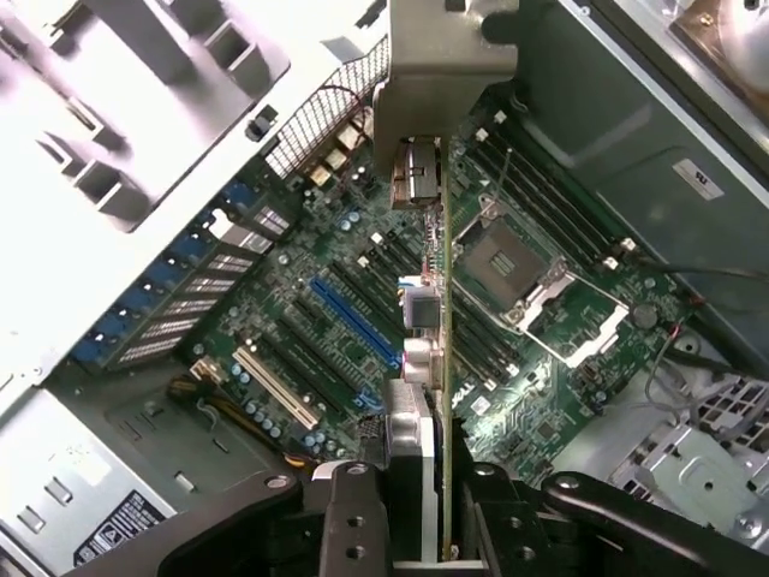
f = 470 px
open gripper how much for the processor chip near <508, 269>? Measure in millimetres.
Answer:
Maybe 57 millimetres.
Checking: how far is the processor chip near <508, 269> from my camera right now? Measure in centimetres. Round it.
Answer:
Maybe 38 centimetres.
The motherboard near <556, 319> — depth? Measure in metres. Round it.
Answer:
About 0.39 metres from the camera.
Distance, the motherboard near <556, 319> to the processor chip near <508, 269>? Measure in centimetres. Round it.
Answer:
It's about 6 centimetres.
